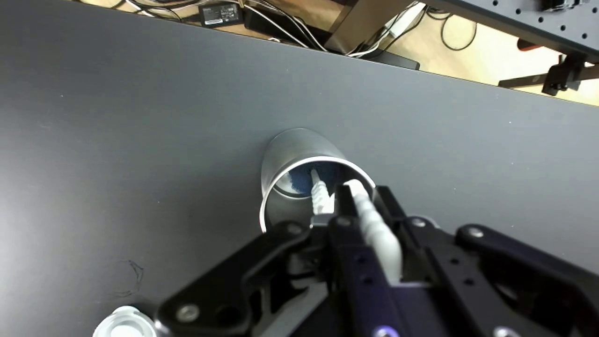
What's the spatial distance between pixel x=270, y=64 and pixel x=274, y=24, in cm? Estimated: 77cm.
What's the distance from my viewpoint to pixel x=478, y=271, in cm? Somewhere near 9cm.
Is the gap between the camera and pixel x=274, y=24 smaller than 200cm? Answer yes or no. yes
